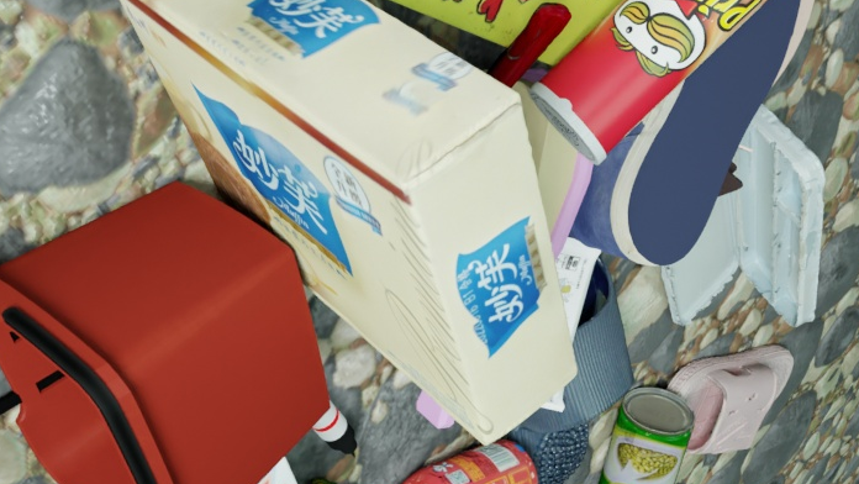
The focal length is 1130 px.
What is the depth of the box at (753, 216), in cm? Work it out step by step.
Edge pixels: (773, 113), (774, 310)
True span parallel to the image plane: about 15.7 cm
Span in pixels = sqrt((774 - 773)^2 + (310 - 113)^2) = 197 px
Depth = focal length * true span / span in pixels = 1130 * 15.7 / 197 = 90.1 cm
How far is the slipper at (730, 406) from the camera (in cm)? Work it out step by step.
Edge pixels: (668, 383), (786, 383)
True span parallel to the image plane: about 11.6 cm
Span in pixels = 786 - 668 = 118 px
Depth = focal length * true span / span in pixels = 1130 * 11.6 / 118 = 111.1 cm
